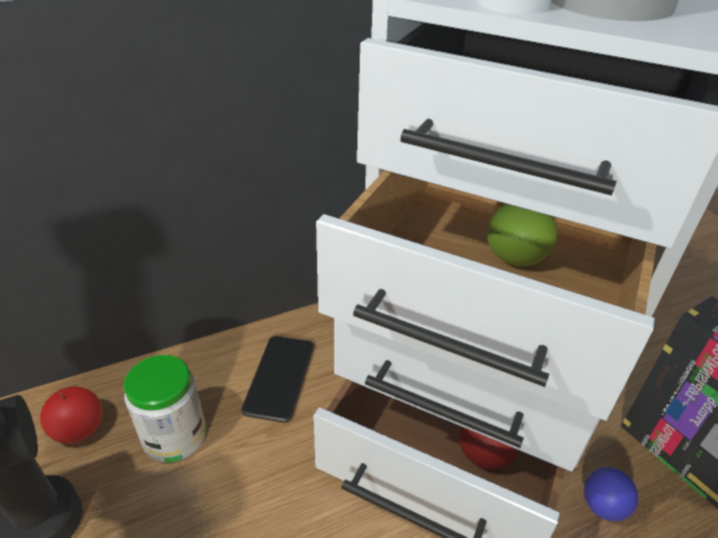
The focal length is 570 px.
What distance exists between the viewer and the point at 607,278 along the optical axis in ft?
1.932

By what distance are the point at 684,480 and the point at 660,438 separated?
0.181 feet

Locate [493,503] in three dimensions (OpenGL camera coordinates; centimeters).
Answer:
(13.2, -23.1, -56.6)

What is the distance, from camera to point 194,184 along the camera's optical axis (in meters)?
0.707

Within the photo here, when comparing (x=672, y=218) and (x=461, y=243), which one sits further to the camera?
(x=461, y=243)

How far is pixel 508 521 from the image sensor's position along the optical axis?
572mm

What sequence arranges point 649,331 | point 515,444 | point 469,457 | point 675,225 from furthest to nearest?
point 469,457
point 515,444
point 675,225
point 649,331

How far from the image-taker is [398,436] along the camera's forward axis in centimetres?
72.4

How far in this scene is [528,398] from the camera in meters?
0.527

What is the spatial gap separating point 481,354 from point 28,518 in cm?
50.2

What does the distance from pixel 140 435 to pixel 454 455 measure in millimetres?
377

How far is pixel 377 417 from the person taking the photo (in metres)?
0.745

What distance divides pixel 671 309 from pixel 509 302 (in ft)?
2.126

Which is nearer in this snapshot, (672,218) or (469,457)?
(672,218)

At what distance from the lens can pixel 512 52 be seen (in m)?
0.651

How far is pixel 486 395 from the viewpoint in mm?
550

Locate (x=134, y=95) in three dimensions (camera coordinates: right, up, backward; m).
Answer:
(-0.240, 0.185, -0.613)

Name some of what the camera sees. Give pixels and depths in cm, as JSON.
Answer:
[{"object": "ball", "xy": [610, 494], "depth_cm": 63.4}, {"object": "phone", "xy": [278, 379], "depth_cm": 79.9}, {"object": "jar", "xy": [165, 407], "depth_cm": 64.0}]
